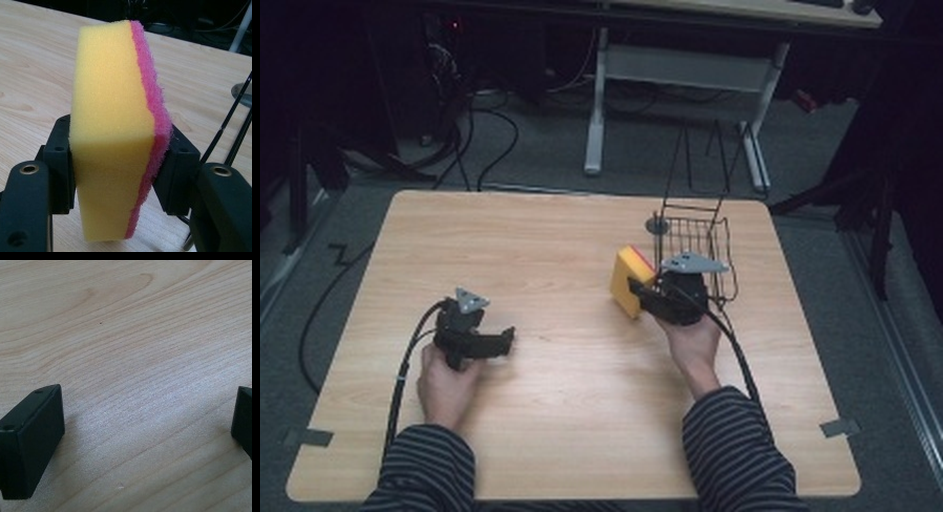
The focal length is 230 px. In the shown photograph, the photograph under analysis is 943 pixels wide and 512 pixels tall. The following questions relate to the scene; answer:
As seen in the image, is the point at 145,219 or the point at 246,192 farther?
the point at 145,219

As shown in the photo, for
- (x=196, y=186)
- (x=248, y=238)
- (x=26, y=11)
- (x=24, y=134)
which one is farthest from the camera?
(x=26, y=11)

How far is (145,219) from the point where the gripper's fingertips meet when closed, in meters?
0.094

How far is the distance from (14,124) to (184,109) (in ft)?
0.613

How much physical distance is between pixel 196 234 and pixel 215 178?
0.018 meters

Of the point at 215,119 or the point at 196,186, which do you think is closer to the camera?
the point at 196,186

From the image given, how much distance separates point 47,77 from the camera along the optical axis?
11.52 inches

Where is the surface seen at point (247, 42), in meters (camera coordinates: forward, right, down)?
(1.667, 0.809, -0.565)

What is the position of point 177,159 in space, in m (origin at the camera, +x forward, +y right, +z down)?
(0.076, 0.016, 0.011)

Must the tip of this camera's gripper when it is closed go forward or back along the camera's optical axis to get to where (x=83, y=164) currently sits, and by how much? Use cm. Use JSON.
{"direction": "back", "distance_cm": 4.4}

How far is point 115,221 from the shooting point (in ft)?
0.327

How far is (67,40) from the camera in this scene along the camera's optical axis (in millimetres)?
362

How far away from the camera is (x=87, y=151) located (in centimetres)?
6.4

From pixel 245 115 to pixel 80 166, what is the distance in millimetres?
237

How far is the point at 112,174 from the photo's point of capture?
72 mm

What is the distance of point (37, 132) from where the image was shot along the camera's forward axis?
0.748 feet

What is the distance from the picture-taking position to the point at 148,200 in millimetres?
188

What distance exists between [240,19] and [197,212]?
1.889 metres

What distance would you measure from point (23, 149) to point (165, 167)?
173mm

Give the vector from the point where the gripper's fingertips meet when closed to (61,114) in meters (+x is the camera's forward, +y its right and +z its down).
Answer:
(0.135, -0.065, -0.019)

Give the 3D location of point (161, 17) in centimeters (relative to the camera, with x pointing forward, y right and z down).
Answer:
(177.8, 25.9, -82.4)

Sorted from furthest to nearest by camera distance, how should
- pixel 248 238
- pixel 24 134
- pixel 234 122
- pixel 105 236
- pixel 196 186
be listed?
pixel 234 122 > pixel 24 134 > pixel 105 236 > pixel 196 186 > pixel 248 238

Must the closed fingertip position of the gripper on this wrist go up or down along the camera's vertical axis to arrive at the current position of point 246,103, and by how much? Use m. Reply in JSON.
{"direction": "up", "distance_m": 0.032}

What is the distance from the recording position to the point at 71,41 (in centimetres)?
35.9

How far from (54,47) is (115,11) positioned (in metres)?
1.175

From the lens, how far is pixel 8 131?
22.7cm

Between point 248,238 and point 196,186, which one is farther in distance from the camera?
point 196,186
